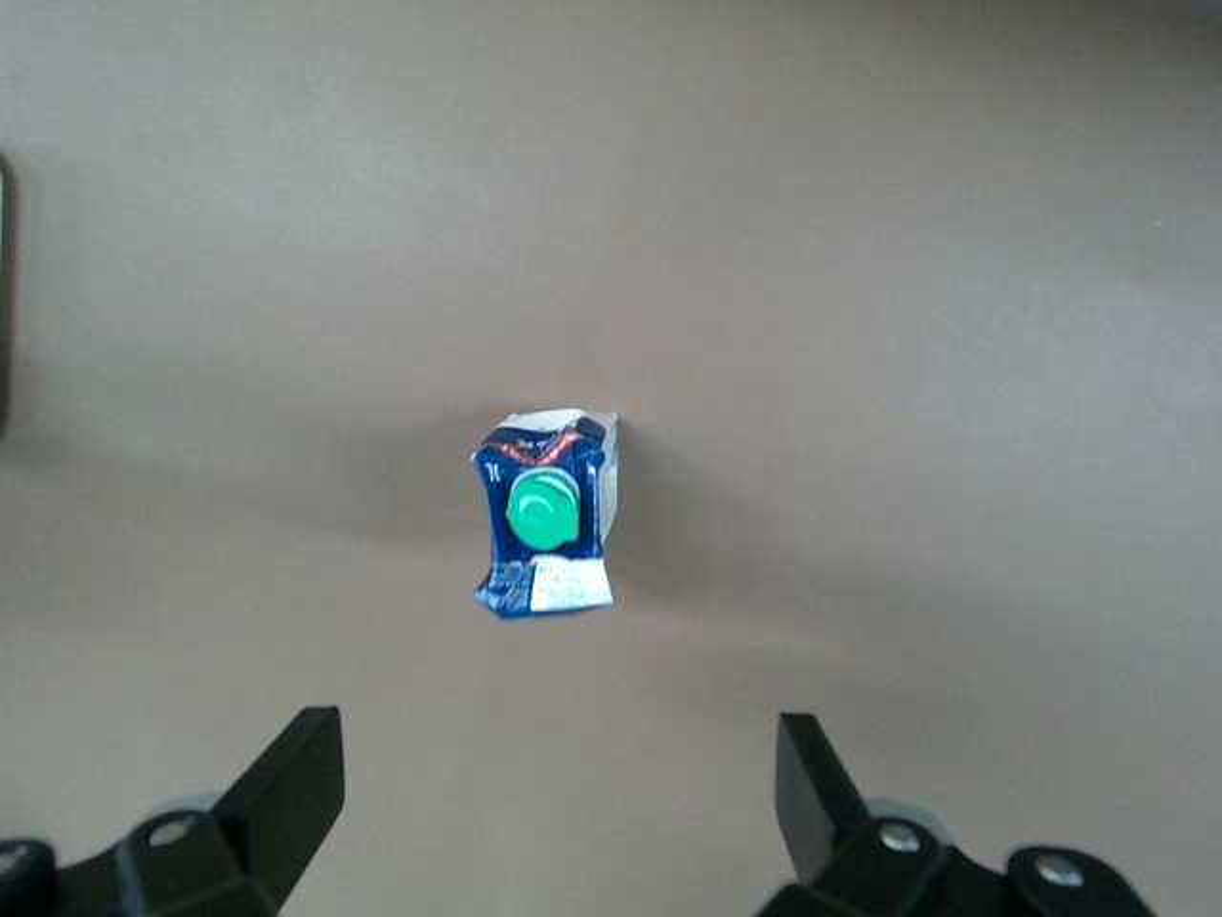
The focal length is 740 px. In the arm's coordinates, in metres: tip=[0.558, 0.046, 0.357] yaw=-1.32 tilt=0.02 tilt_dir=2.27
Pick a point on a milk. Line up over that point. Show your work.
Milk: pixel (547, 518)
Going straight down, the gripper lands at: (594, 551)
Offset right in the picture ≈ -0.021 m
Offset up in the picture ≈ 0.017 m
Picture right, in the arm's axes = (cos(yaw), sin(yaw)) = (cos(-1.32), sin(-1.32)) = (0.248, -0.969)
Picture up, in the arm's axes = (-sin(yaw), cos(yaw)) = (0.969, 0.248)
Move = offset right × picture right + offset up × picture up = -0.021 × (0.248, -0.969) + 0.017 × (0.969, 0.248) = (0.011, 0.025) m
New position = tip + move = (0.558, 0.046) + (0.011, 0.025) = (0.569, 0.071) m
Length of the move = √(0.011² + 0.025²) = 0.027 m
Already lined up (within 0.02 m)? 0.027 ≥ 0.02, so no
